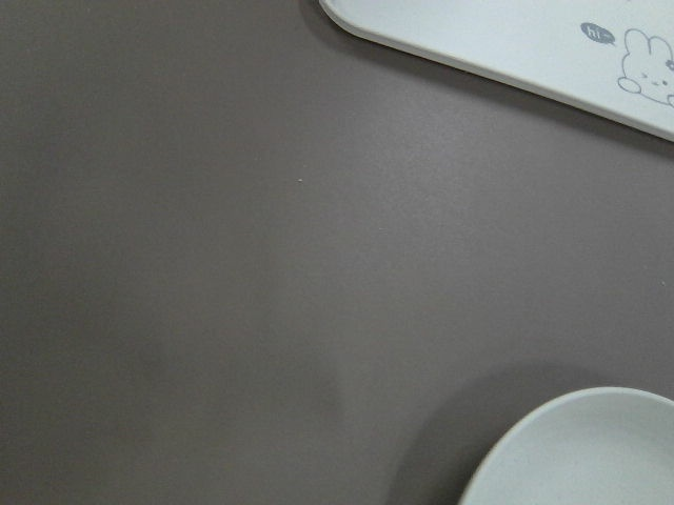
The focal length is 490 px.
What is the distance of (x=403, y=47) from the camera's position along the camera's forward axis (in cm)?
29.2

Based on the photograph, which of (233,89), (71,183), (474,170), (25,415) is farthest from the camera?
(474,170)

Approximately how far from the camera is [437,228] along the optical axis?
263 millimetres

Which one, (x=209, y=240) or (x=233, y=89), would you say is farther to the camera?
(x=233, y=89)

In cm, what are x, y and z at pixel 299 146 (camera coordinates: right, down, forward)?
(-2.0, -5.8, 25.9)

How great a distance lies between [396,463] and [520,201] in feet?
0.526

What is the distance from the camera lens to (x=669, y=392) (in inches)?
10.42

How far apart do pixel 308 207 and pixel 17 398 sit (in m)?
0.149

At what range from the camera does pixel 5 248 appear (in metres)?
0.209

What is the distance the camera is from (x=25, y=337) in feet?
0.657

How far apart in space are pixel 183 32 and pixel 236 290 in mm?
146

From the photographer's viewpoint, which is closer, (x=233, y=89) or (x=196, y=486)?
(x=196, y=486)

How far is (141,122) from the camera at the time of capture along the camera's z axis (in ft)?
0.794

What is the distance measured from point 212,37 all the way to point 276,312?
15.6 centimetres

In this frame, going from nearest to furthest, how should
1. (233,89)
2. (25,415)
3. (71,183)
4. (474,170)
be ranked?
(25,415) < (71,183) < (233,89) < (474,170)

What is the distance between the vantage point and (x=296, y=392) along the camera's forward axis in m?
0.219

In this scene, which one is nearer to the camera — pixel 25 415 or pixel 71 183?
pixel 25 415

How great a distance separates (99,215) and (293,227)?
8.9 centimetres

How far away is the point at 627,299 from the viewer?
0.912ft

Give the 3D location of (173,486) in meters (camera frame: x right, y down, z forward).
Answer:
(-0.066, 0.093, 0.196)

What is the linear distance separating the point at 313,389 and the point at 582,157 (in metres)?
0.220

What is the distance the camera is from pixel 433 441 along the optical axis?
226mm

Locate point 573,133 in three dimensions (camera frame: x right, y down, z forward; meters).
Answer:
(0.149, -0.077, 0.309)
